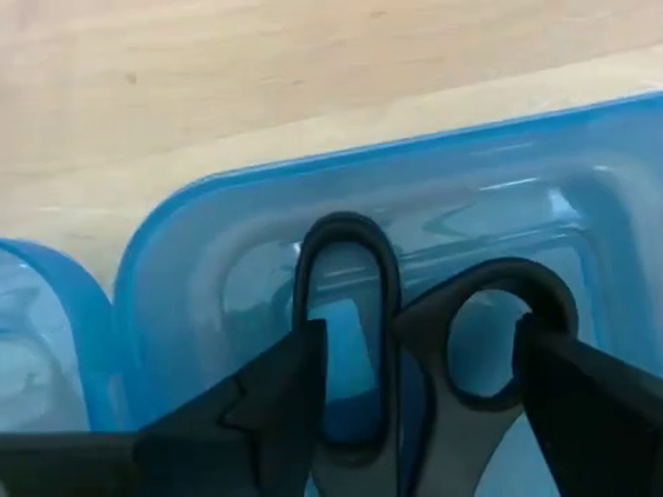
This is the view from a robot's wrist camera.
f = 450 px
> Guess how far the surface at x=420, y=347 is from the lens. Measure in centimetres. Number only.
10.5
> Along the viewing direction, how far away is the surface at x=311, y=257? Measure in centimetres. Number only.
11.6
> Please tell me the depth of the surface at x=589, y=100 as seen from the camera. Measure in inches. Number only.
5.2
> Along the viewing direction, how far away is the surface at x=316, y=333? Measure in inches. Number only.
3.9
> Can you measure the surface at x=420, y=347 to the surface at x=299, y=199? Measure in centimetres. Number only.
5.1
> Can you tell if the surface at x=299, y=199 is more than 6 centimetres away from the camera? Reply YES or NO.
YES
